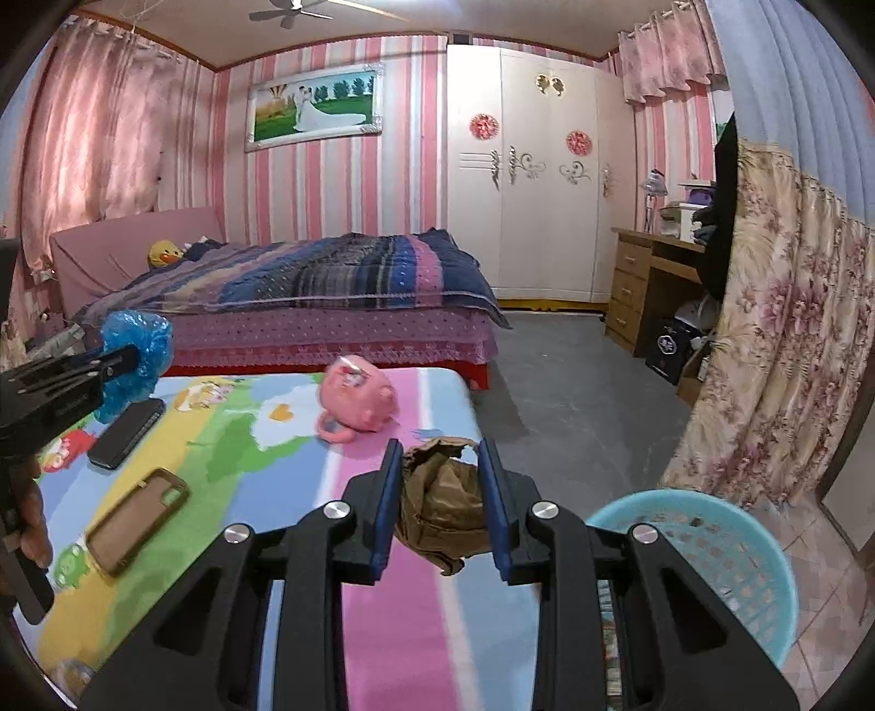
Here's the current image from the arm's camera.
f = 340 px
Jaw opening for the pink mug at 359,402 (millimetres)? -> Approximately 93 millimetres.
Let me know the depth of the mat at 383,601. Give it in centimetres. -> 19.7 centimetres from the camera.
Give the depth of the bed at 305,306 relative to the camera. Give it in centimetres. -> That's 107.6 centimetres.
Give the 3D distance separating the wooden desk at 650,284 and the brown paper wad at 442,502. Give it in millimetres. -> Somewhere around 1968 millimetres.
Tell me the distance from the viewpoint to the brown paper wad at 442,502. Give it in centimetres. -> Approximately 11.9 centimetres.
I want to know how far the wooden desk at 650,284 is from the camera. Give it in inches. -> 63.3 inches from the camera.
